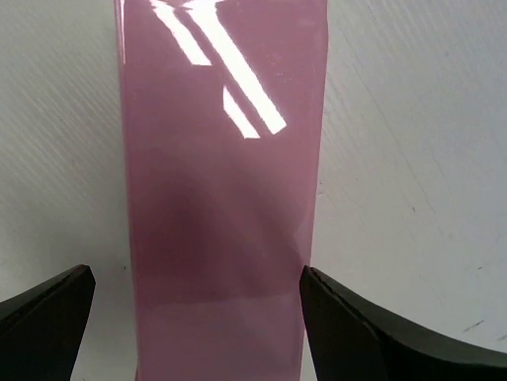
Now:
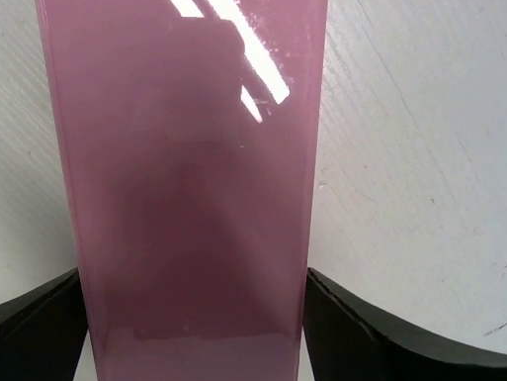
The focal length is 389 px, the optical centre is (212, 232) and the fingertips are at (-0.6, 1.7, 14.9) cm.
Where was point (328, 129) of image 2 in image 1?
[325, 147]
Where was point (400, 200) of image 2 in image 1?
[386, 208]
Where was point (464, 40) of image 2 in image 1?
[435, 76]
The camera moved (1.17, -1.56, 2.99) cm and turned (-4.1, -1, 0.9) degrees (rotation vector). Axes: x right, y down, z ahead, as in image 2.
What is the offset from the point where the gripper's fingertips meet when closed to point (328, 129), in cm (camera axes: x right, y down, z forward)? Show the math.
In image 1: (325, 147)
Lens distortion: small
Corrected for the turn = (325, 147) rotated by (4.1, 1, -0.9) degrees = (333, 115)
Shift in y = 115 - 129 = -14 px
Pixels from centre = 115 - 232 = -117 px
Depth = (focal length * move down - pixels from centre * move ahead) / shift = (389 * (-1.56) - (-117) * 2.99) / (-14) = (-606.84 - (-349.83)) / (-14) = -257.01 / (-14) = 18.4 cm
Right of the camera = (x - centre x) * depth / focal length = (328 - 212) * 18.4 / 389 = 5.5 cm
Down from the camera = (y - centre y) * depth / focal length = (129 - 232) * 18.4 / 389 = -4.9 cm
Offset = (right, down, depth) - fingertips = (5.5, -4.9, 18.4) - (-0.6, 1.7, 14.9) = (6.1, -6.6, 3.5) cm
Is that point where the fingertips would close? no
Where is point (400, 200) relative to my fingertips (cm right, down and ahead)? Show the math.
In image 1: (386, 208)
Lens distortion: small
Corrected for the turn = (386, 208) rotated by (4.1, 1, -0.9) degrees = (395, 177)
Shift in y = 177 - 200 = -23 px
Pixels from centre = 177 - 232 = -55 px
Depth = (focal length * move down - pixels from centre * move ahead) / shift = (389 * (-1.56) - (-55) * 2.99) / (-23) = (-606.84 - (-164.45)) / (-23) = -442.39 / (-23) = 19.2 cm
Right of the camera = (x - centre x) * depth / focal length = (400 - 212) * 19.2 / 389 = 9.3 cm
Down from the camera = (y - centre y) * depth / focal length = (200 - 232) * 19.2 / 389 = -1.6 cm
Offset = (right, down, depth) - fingertips = (9.3, -1.6, 19.2) - (-0.6, 1.7, 14.9) = (9.9, -3.3, 4.3) cm
Is that point where the fingertips would close? no
